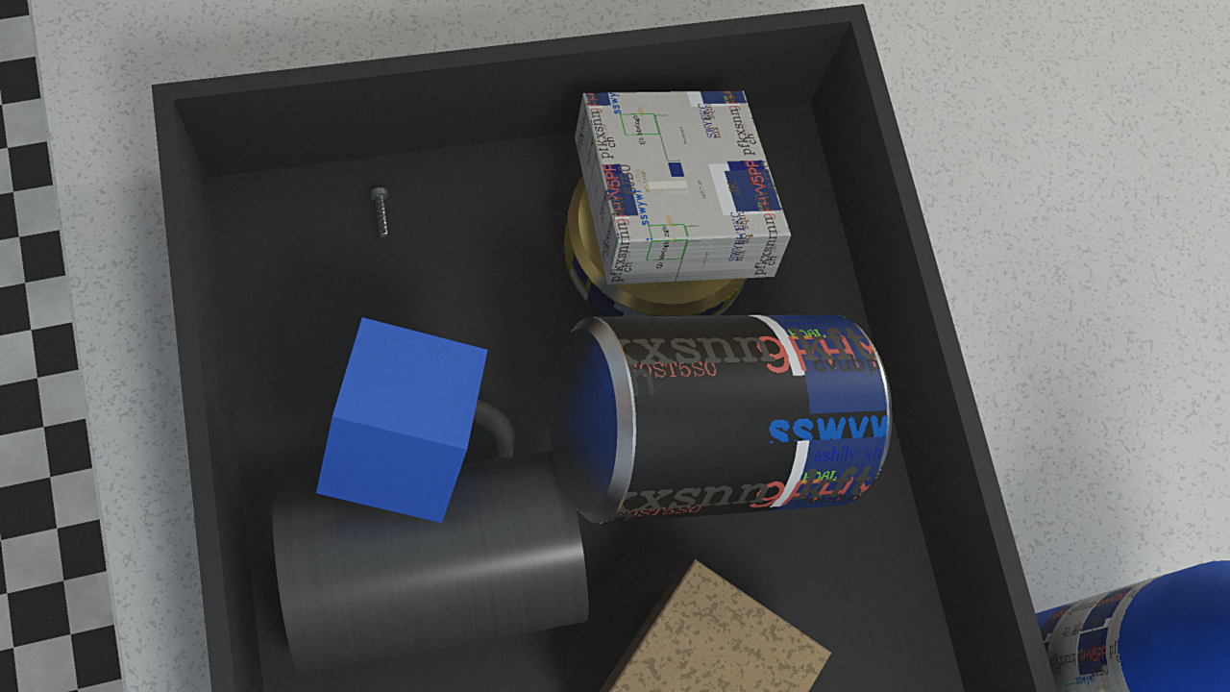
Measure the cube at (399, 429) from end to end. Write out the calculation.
Real size ~ 6.5 cm
Endpoints: (380, 508), (424, 333)
Size in pixels = sqrt((424 - 380)**2 + (508 - 333)**2) = 180 px
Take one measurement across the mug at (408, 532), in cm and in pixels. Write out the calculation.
Real size ~ 10.9 cm
Endpoints: (275, 557), (570, 503)
Size in pixels = sqrt((570 - 275)**2 + (557 - 503)**2) = 300 px
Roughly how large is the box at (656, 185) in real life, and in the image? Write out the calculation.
Real size ~ 7.6 cm
Endpoints: (586, 189), (772, 180)
Size in pixels = sqrt((772 - 586)**2 + (189 - 180)**2) = 186 px
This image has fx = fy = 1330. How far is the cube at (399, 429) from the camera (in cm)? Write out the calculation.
Distance = focal length * real size / size in pixels = 1330 * 6.5 / 180 = 48.0 cm
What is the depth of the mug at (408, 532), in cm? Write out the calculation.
Distance = focal length * real size / size in pixels = 1330 * 10.9 / 300 = 48.3 cm
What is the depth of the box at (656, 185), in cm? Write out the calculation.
Distance = focal length * real size / size in pixels = 1330 * 7.6 / 186 = 54.3 cm
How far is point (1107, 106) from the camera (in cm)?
66.1
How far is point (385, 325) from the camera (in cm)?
48.2
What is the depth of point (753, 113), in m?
0.635
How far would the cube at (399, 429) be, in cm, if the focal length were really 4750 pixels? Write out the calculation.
Distance = focal length * real size / size in pixels = 4750 * 6.5 / 180 = 171.5 cm
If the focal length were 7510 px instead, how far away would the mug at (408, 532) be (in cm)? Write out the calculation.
Distance = focal length * real size / size in pixels = 7510 * 10.9 / 300 = 272.9 cm
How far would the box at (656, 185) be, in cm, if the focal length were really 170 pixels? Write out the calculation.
Distance = focal length * real size / size in pixels = 170 * 7.6 / 186 = 6.9 cm
